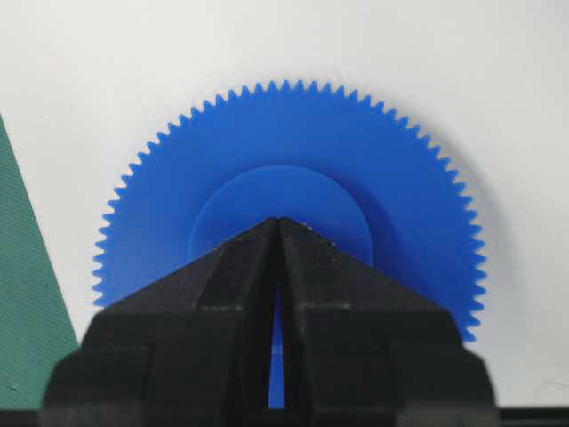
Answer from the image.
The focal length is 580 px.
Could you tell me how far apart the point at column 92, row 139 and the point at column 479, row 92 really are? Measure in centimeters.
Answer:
Somewhere around 13.0cm.
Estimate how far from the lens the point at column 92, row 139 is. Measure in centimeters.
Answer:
I'd say 19.9cm.
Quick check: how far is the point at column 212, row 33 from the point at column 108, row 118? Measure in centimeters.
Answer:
Roughly 4.7cm.
